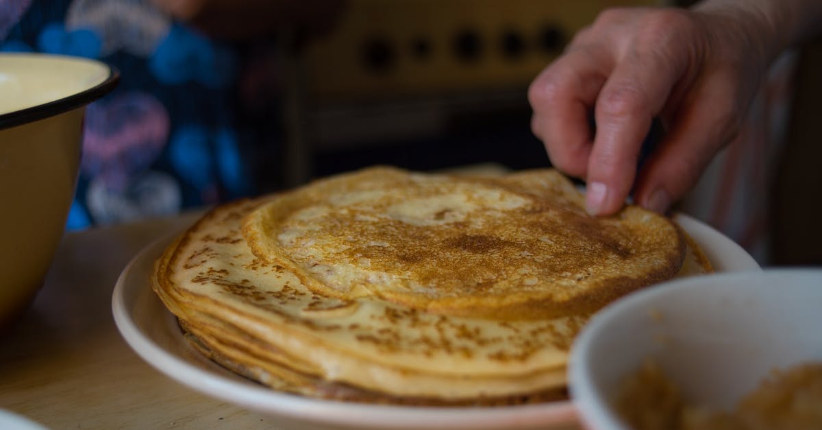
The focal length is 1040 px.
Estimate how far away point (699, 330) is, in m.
0.347
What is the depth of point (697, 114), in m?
0.564
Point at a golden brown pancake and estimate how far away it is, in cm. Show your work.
Pixel: (390, 326)
Edges: (172, 309), (707, 267)
Apparent size = sqrt((707 - 172)^2 + (309 - 267)^2) = 537 px
Actual size: about 20.0 cm
Distance = focal length * actual size / apparent size = 1040 * 20.0 / 537 = 38.7 cm
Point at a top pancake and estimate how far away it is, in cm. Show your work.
Pixel: (463, 243)
Edges: (242, 230), (679, 256)
Apparent size = sqrt((679 - 242)^2 + (256 - 230)^2) = 438 px
Actual size: about 19.3 cm
Distance = focal length * actual size / apparent size = 1040 * 19.3 / 438 = 45.8 cm
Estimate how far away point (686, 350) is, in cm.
34.6
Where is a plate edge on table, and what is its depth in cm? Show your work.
Pixel: (338, 407)
Edges: (141, 357), (757, 269)
Apparent size = sqrt((757 - 141)^2 + (357 - 269)^2) = 622 px
Actual size: about 21.5 cm
Distance = focal length * actual size / apparent size = 1040 * 21.5 / 622 = 35.9 cm
